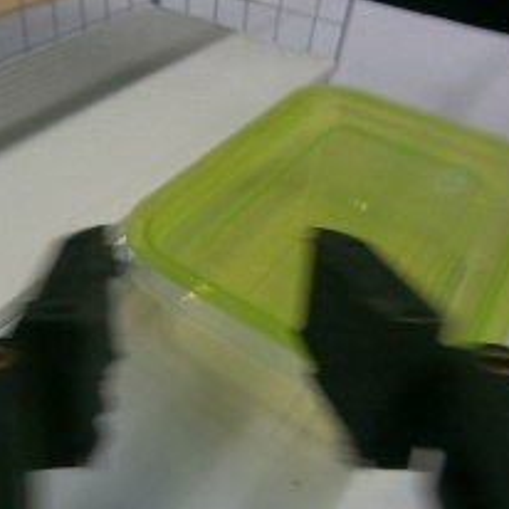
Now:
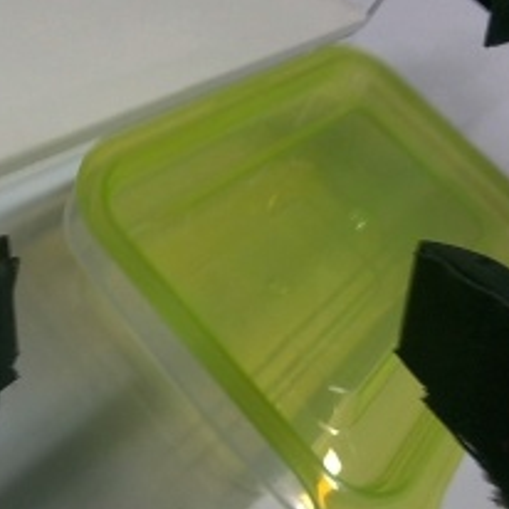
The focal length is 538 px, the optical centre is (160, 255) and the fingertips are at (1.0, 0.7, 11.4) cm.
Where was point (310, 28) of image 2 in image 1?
[289, 85]
